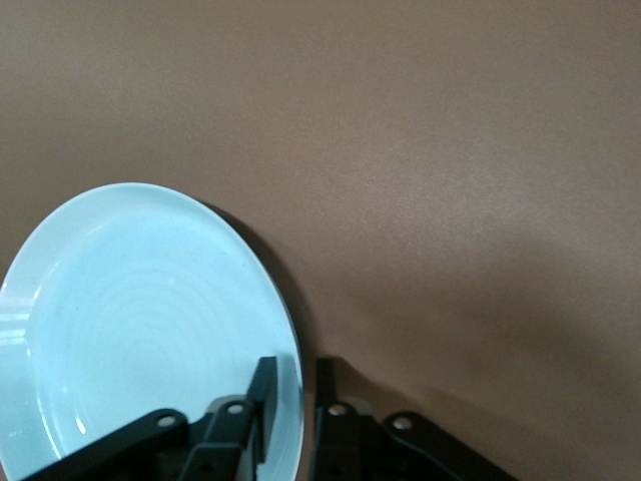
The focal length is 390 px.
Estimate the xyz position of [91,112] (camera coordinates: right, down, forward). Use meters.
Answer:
(-0.129, -0.072, 0.214)

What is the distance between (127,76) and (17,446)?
0.662ft

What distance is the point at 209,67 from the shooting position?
0.616ft

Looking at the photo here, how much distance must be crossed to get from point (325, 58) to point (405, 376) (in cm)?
13.7

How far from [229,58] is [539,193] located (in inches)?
5.84

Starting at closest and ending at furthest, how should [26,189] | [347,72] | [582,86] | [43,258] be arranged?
[582,86]
[347,72]
[43,258]
[26,189]

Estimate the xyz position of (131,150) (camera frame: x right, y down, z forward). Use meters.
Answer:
(-0.101, -0.048, 0.203)

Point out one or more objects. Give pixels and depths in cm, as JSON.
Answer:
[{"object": "plate", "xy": [140, 321], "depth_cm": 19.0}]

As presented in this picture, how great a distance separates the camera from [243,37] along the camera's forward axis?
0.597 feet

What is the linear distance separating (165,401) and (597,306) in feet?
0.61

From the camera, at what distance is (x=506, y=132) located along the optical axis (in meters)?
0.14

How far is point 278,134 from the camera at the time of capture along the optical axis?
17.4 cm

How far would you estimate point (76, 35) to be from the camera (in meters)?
0.22

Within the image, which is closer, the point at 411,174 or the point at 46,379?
the point at 411,174

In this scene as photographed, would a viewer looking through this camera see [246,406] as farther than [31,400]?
No

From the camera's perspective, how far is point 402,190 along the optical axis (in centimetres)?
15.5

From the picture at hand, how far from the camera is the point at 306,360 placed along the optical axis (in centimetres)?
16.7

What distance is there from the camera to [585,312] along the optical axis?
0.434 feet
